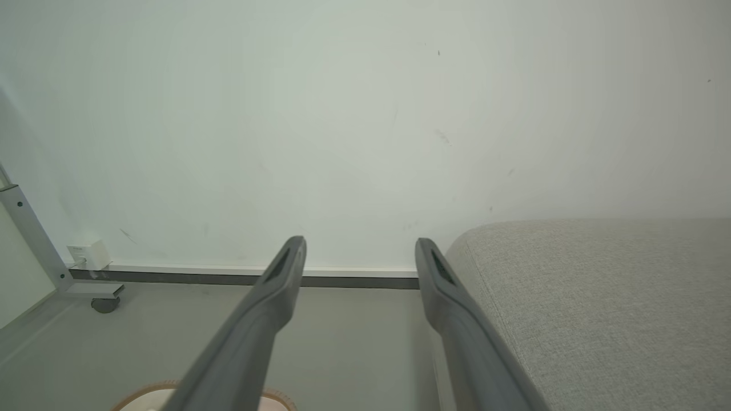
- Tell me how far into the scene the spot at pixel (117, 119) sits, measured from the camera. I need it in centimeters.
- 65.6 cm.
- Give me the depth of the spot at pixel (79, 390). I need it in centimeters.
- 57.6 cm.
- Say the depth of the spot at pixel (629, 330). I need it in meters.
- 0.233 m.
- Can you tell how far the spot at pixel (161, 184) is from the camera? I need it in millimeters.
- 730 mm.
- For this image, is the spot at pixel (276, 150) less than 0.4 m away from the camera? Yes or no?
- No.
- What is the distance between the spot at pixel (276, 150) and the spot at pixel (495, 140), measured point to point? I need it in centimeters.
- 49.6 cm.
